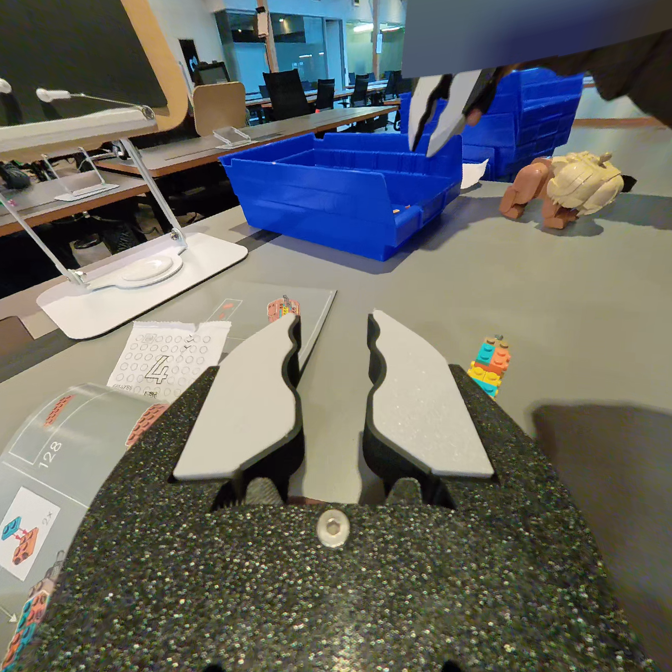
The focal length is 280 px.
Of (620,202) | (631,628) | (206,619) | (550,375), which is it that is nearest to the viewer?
(206,619)

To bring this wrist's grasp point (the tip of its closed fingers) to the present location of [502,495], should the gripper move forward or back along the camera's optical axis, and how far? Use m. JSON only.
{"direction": "back", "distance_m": 0.086}

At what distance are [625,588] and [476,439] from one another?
137mm

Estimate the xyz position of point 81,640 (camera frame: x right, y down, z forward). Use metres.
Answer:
(-0.035, 0.042, 0.038)

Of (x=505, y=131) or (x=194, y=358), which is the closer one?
(x=194, y=358)

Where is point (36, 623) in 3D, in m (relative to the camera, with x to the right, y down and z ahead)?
(-0.127, 0.122, 0.120)

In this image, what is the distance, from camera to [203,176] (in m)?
1.71

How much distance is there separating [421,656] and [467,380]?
6.4 cm

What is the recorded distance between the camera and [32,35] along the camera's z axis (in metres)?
0.27

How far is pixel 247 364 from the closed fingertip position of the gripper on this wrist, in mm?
61

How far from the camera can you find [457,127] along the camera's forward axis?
13.40 inches

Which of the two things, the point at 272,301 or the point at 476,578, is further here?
the point at 272,301

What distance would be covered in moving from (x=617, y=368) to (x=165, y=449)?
0.29 m

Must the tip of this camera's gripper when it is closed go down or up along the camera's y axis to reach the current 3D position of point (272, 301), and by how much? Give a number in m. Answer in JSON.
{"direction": "up", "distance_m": 0.029}

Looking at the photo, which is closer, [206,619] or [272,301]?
[206,619]

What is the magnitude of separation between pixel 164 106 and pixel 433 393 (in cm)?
48.4

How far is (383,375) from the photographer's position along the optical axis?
90 millimetres

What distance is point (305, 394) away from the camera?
0.21 metres

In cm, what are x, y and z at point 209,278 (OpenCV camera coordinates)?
(-16.1, -7.3, 35.7)

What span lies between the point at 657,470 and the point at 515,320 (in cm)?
13.4

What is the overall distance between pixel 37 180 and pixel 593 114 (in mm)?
2956

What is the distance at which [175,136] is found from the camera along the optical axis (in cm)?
201.5

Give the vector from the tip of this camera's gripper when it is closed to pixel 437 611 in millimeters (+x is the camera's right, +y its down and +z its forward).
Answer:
(16, 49, -103)

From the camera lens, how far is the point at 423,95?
34.1cm

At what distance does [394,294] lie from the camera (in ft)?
0.99

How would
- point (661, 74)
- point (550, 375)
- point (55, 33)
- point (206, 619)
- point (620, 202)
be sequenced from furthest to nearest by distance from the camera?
point (620, 202) → point (55, 33) → point (661, 74) → point (550, 375) → point (206, 619)

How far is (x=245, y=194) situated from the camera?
0.43m
